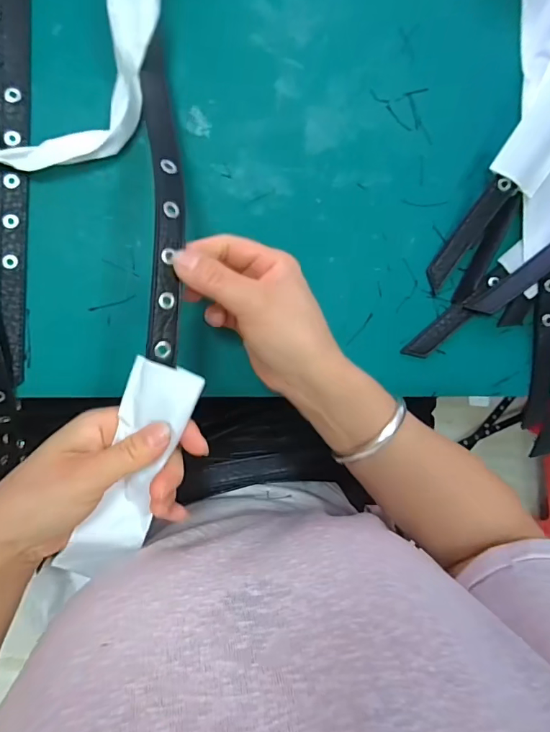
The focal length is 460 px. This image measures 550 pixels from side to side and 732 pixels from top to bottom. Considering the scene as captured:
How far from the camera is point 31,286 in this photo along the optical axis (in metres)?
0.346

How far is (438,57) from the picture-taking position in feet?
1.215

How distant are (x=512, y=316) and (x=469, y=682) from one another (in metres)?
0.292

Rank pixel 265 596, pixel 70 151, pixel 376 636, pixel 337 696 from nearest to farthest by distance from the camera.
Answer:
1. pixel 337 696
2. pixel 376 636
3. pixel 265 596
4. pixel 70 151

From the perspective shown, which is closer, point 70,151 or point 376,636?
point 376,636

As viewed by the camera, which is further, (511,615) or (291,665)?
(511,615)

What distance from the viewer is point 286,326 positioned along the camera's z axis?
0.269 metres

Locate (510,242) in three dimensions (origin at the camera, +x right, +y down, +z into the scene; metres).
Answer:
(0.200, -0.105, 0.388)

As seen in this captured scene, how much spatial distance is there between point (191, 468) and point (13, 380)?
0.503 ft

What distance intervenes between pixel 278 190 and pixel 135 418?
21.0 cm

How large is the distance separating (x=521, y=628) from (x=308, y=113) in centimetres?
38.1

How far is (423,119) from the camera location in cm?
37.2

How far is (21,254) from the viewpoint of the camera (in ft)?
1.122

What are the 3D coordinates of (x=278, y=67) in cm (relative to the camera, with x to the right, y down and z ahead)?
(0.3, -23.2, 35.3)

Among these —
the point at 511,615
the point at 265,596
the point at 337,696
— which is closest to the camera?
the point at 337,696

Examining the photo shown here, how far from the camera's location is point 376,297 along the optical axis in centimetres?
38.0

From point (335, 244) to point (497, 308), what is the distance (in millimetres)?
148

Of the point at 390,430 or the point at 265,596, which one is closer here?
the point at 265,596

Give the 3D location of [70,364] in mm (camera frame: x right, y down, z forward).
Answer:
(-160, -1, 357)

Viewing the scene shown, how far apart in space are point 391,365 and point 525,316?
12.5 cm

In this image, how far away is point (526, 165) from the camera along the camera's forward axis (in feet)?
1.174

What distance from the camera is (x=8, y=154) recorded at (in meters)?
0.325

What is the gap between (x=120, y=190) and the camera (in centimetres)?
34.5
